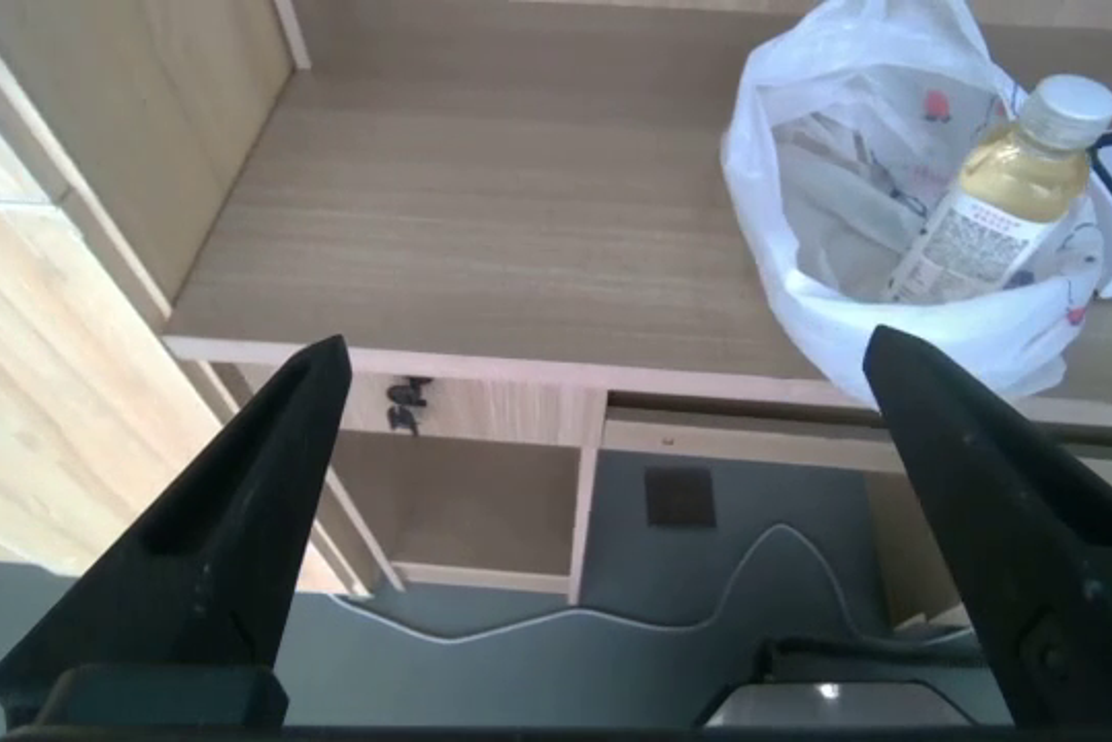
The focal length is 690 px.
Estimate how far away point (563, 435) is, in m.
0.548
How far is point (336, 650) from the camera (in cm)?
97.8
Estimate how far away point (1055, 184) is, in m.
0.340
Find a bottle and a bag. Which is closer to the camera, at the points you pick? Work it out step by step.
Bottle: pixel (1024, 176), depth ≈ 34.4 cm
Bag: pixel (874, 91), depth ≈ 53.1 cm
Comparison: 34.4 < 53.1
Closer: bottle
